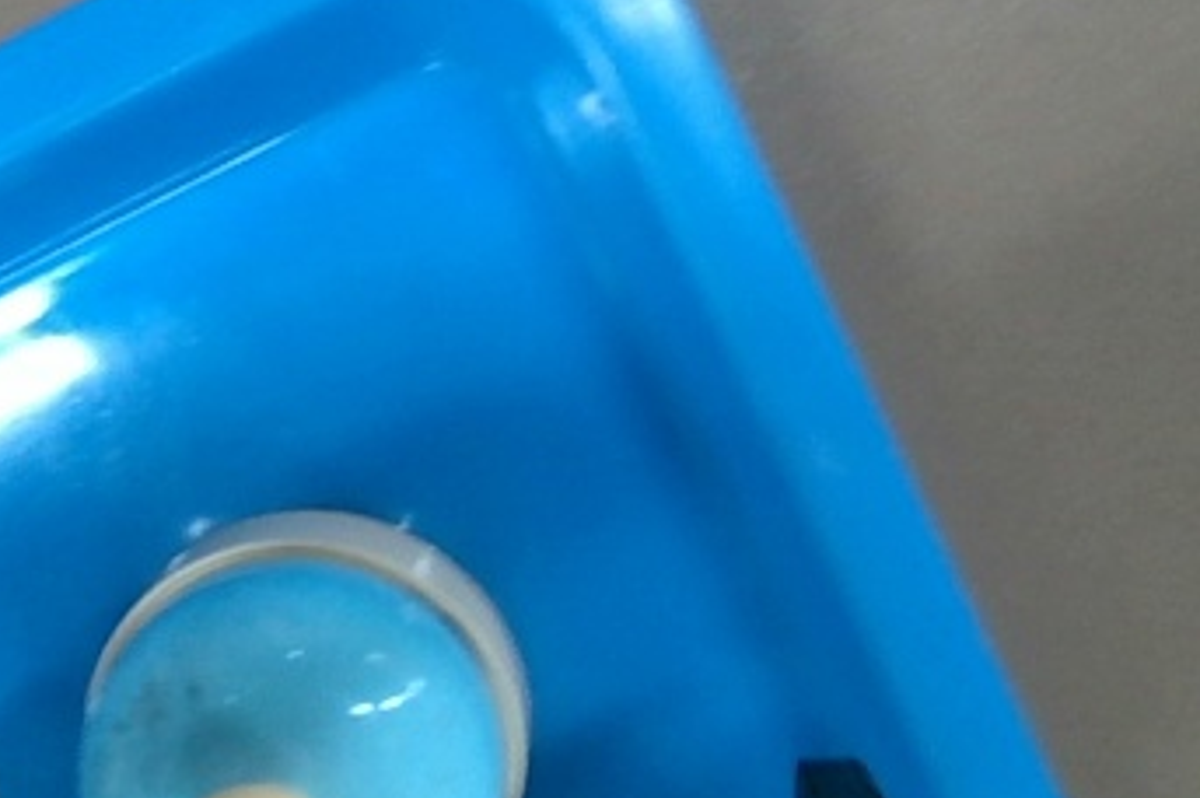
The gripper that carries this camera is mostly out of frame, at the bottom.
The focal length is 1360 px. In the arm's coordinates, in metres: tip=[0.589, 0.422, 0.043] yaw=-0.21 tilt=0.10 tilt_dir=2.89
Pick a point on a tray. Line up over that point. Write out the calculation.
Tray: at (379, 211)
Going straight down, the gripper lands at: (409, 743)
Gap right in the image: about -0.007 m
Gap up in the image: about 0.068 m
Image right, in the arm's axes = (cos(yaw), sin(yaw)) = (cos(-0.21), sin(-0.21)) = (0.978, -0.208)
Image up, in the arm's axes = (-sin(yaw), cos(yaw)) = (0.208, 0.978)
Move = gap right * image right + gap up * image up = -0.007 * (0.978, -0.208) + 0.068 * (0.208, 0.978) = (0.007, 0.068) m
Goal = tip + move = (0.589, 0.422) + (0.007, 0.068) = (0.596, 0.490) m
Length of the move = sqrt(0.007^2 + 0.068^2) = 0.068 m
Lined up already (within 0.02 m)? 0.068 >= 0.02, so no
